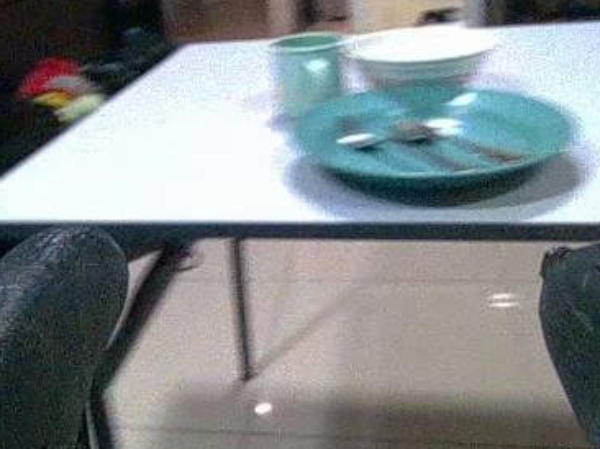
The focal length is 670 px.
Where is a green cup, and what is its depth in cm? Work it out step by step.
Position in the image: (305, 59)
Edge pixels: (274, 76), (340, 76)
Size in the image = 340 - 274 = 66 px
Actual size: about 6.9 cm
Distance = focal length * actual size / size in the image = 670 * 6.9 / 66 = 70.0 cm
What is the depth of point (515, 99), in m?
0.63
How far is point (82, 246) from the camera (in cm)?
8.9
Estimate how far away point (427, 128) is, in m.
0.62
